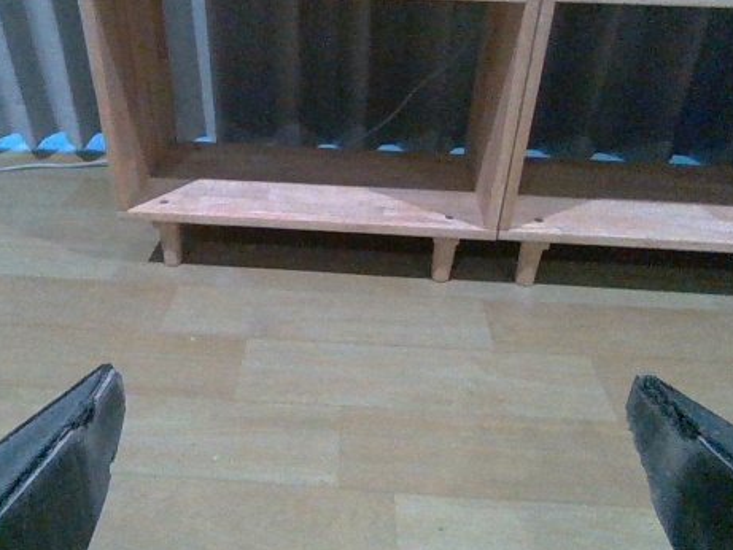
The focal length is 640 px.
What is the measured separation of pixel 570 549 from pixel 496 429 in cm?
16.5

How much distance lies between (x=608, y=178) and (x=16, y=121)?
3.803ft

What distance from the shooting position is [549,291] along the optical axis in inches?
41.37

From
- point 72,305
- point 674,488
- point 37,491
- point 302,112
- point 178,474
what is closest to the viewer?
point 37,491

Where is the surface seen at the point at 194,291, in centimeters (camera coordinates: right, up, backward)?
(-27.4, -2.7, -99.7)

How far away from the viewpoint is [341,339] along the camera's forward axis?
0.930 metres

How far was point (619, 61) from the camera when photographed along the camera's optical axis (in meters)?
1.117

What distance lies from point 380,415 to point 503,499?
177 millimetres

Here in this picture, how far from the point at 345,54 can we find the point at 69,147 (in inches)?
24.86

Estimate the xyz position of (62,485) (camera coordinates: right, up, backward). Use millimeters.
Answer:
(-39, -27, -79)

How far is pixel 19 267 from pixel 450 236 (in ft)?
2.326

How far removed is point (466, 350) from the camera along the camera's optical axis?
0.923 metres

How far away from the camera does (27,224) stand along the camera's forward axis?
1.121m

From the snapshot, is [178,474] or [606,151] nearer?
[178,474]

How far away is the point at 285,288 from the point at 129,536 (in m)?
0.466

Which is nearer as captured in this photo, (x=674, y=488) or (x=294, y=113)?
(x=674, y=488)

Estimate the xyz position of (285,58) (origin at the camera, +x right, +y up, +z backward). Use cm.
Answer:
(-14.4, 38.4, -110.6)

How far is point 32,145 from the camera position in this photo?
4.219ft

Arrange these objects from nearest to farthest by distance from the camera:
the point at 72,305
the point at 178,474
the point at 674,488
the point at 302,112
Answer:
the point at 674,488, the point at 178,474, the point at 72,305, the point at 302,112

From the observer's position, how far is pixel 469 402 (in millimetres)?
840

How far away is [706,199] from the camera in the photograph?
3.641 ft

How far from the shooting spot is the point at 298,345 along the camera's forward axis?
910 millimetres
